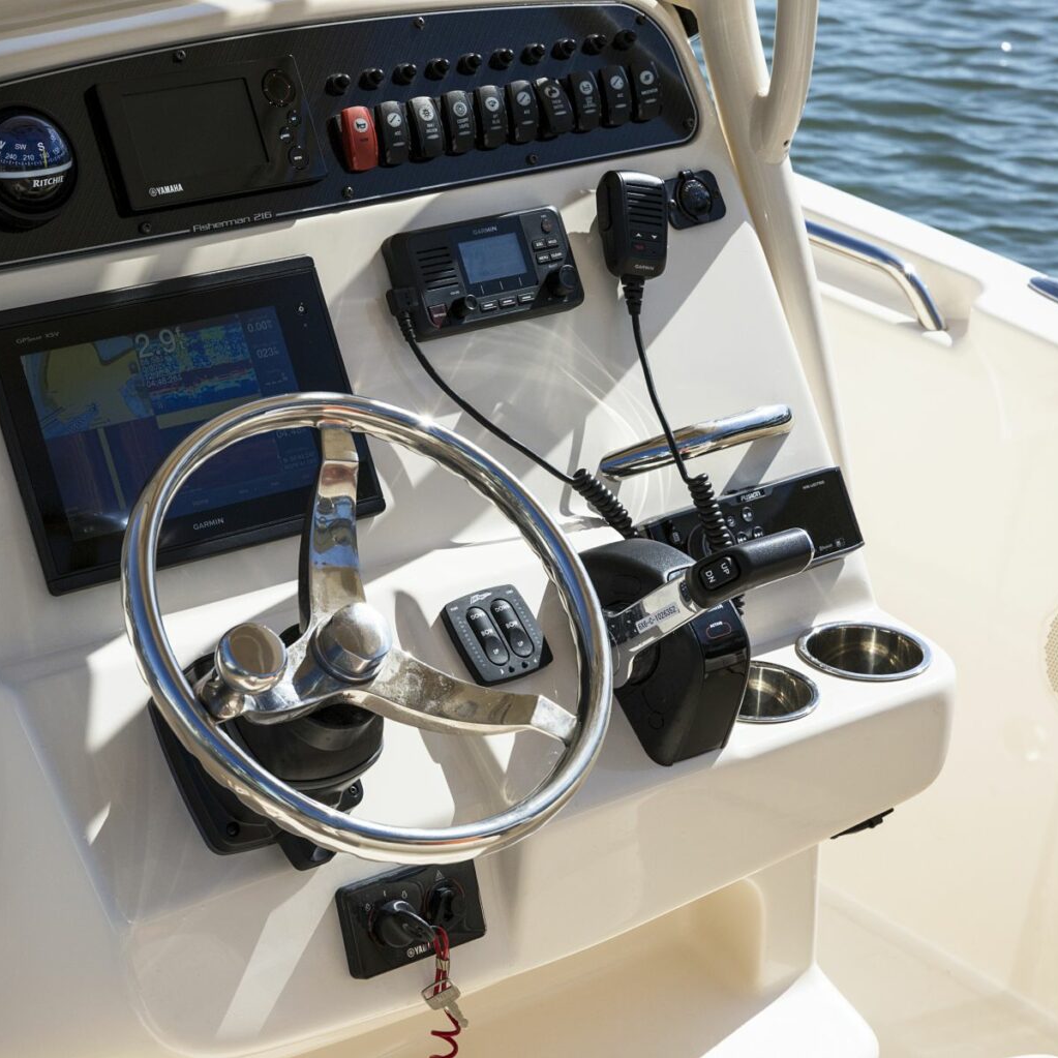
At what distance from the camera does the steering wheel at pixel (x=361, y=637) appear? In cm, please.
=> 169.2 cm
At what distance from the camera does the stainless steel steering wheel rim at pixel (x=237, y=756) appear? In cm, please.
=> 161.7 cm
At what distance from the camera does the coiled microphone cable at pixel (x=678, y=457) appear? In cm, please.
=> 210.3 cm
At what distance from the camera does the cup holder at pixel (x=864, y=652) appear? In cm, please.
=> 215.5 cm
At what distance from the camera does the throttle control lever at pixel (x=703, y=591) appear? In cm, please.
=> 184.3 cm
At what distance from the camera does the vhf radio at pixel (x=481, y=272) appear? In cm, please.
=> 210.9 cm
